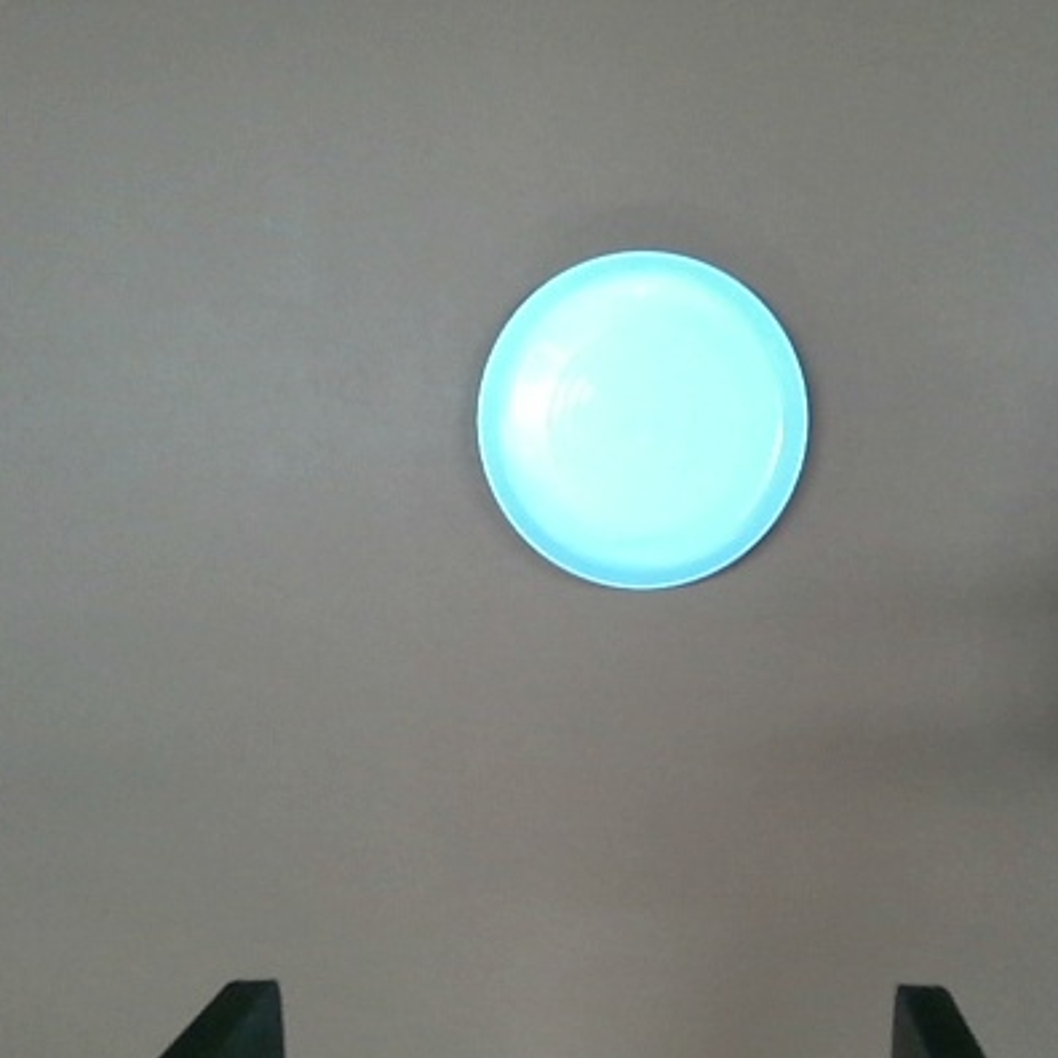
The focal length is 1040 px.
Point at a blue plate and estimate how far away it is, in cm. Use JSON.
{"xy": [639, 399], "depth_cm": 58.5}
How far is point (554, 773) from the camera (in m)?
0.63
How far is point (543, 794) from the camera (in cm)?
63.6
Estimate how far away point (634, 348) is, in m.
0.58
